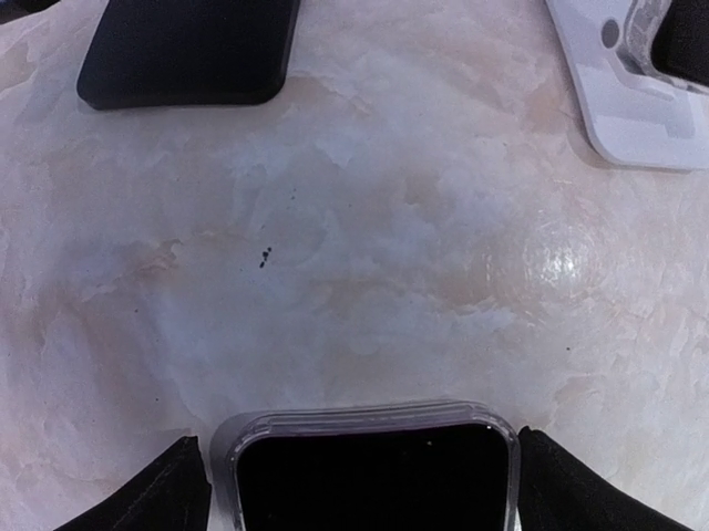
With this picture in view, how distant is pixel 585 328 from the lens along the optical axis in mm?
102

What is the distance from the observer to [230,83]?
0.322 feet

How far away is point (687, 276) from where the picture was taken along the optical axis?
0.345 ft

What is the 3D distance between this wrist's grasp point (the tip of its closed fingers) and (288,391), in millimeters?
26

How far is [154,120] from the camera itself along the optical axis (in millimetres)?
103

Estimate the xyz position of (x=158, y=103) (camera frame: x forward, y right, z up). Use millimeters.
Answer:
(101, -59, 49)

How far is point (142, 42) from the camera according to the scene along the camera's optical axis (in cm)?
9.7

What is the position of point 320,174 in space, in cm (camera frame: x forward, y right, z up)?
(10.3, -0.9, 2.5)

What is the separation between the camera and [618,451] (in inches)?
3.94

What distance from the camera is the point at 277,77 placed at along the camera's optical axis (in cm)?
10.0

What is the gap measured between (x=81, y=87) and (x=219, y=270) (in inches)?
3.10

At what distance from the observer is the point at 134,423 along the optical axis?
9.6 centimetres

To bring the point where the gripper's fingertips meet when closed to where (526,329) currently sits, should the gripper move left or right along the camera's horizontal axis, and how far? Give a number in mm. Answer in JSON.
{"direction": "right", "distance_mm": 47}

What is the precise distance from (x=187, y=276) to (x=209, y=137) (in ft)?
0.130

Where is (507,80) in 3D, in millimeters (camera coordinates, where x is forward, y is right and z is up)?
(107, 48, 58)

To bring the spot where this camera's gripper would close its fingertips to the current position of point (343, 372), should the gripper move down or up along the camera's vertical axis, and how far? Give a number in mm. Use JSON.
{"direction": "up", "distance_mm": 23}

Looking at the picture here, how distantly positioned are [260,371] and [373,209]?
0.171 feet

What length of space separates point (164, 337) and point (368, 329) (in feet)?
0.185

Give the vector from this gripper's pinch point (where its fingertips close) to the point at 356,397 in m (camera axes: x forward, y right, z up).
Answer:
(0.005, -0.001, 0.016)

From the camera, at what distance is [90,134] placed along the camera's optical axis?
0.102 metres

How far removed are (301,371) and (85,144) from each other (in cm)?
9.9

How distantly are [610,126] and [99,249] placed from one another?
0.162m
